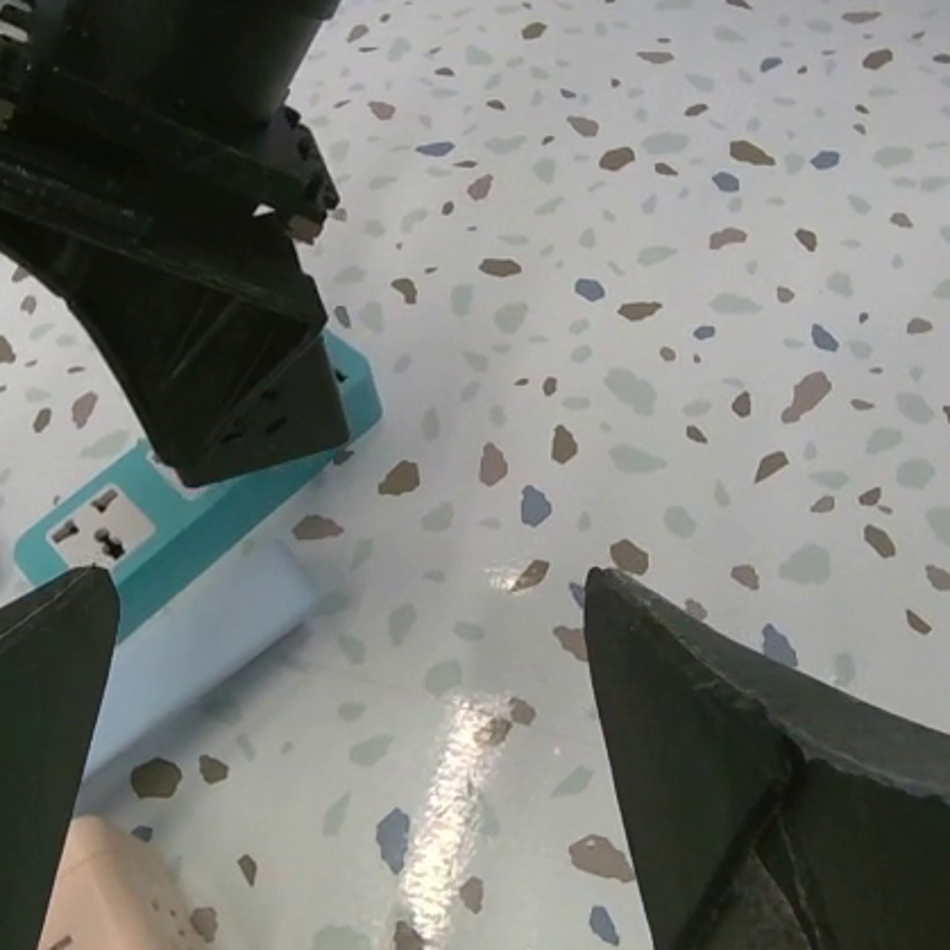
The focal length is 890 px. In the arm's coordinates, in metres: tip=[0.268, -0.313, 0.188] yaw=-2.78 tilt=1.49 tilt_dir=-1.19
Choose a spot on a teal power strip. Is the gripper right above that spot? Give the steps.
Teal power strip: pixel (132, 522)
Going straight down, the gripper lands at: (464, 834)
Error right in the picture ≈ -0.119 m
Error up in the picture ≈ 0.111 m
Picture right, in the arm's axes = (cos(yaw), sin(yaw)) = (cos(-2.78), sin(-2.78)) = (-0.935, -0.354)
Picture up, in the arm's axes = (-sin(yaw), cos(yaw)) = (0.354, -0.935)
Move = error right * picture right + error up * picture up = -0.119 * (-0.935, -0.354) + 0.111 * (0.354, -0.935) = (0.151, -0.062) m
New position = tip + move = (0.268, -0.313) + (0.151, -0.062) = (0.419, -0.375) m
Length of the move = sqrt(0.151^2 + (-0.062)^2) = 0.163 m
Lined up (within 0.02 m)? 0.163 >= 0.02, so no
